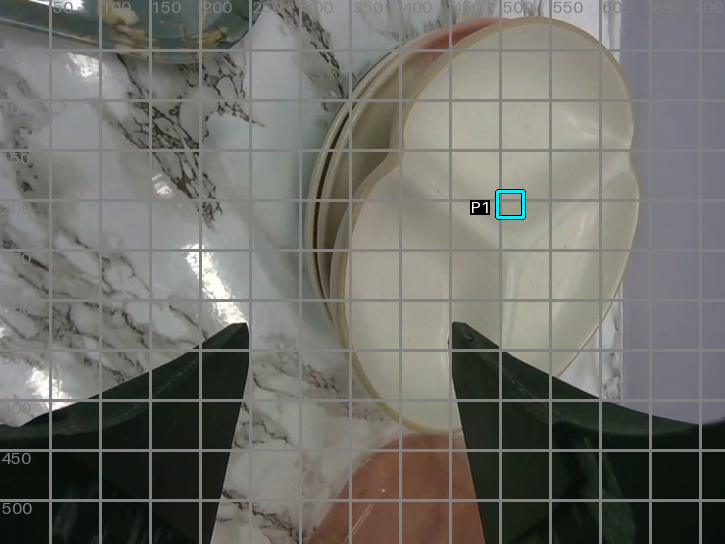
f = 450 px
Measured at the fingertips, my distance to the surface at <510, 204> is 135 millimeters.
